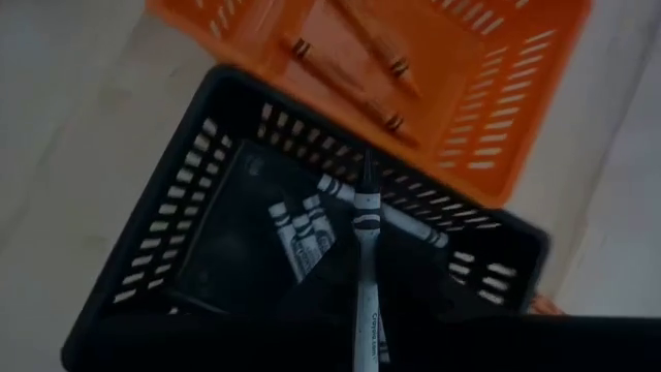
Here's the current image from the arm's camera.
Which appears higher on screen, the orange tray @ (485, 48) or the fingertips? the orange tray @ (485, 48)
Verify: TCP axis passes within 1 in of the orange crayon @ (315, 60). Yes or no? no
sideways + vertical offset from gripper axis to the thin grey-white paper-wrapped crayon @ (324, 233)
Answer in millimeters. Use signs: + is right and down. -15, 23
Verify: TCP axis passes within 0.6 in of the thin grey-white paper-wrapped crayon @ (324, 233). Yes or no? no
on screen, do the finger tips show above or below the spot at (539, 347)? above
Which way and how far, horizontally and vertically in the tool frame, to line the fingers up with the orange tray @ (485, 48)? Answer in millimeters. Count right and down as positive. 76, -63
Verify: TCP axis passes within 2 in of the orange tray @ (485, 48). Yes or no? no
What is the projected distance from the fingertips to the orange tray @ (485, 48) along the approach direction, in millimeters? 112
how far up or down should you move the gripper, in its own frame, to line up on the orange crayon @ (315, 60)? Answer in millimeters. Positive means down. -56
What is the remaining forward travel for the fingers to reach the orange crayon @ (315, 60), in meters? 0.083
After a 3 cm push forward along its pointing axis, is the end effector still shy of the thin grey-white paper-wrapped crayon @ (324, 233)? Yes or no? yes
